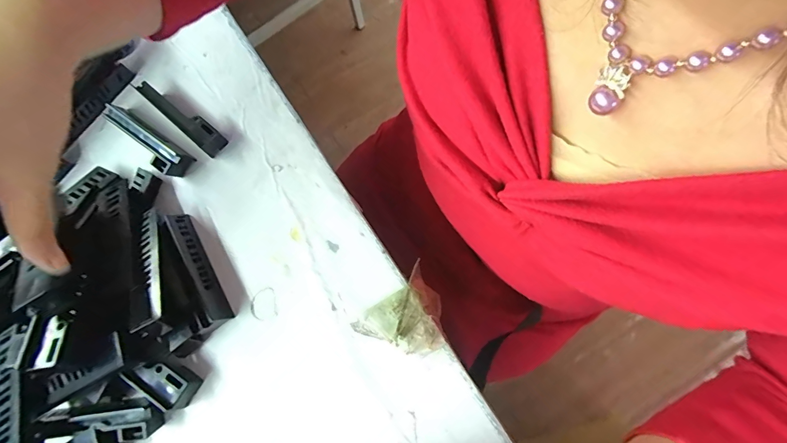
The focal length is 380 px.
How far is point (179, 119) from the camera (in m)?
0.33
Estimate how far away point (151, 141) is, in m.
0.32
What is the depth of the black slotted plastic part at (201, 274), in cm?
28.2
